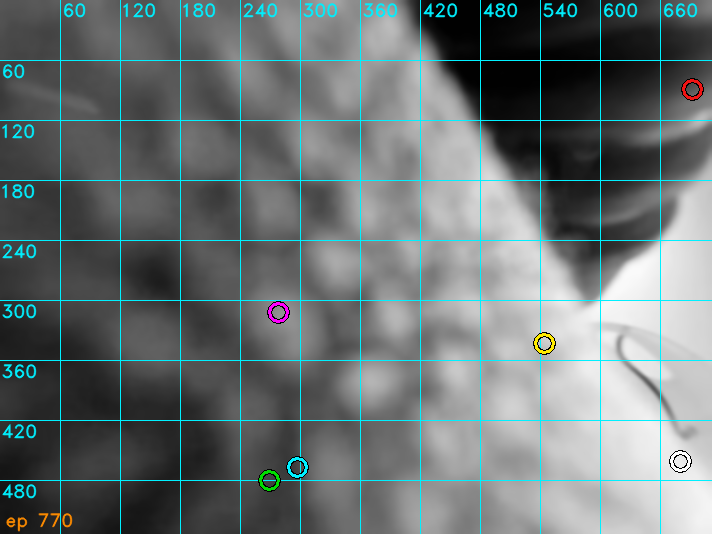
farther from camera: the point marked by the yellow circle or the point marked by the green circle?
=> the point marked by the yellow circle
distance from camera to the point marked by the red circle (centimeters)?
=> 6.9 centimetres
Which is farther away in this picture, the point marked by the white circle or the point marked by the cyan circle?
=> the point marked by the white circle
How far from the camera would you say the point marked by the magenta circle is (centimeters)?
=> 4.3 centimetres
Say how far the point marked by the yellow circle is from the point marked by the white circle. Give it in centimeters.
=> 6.2 centimetres
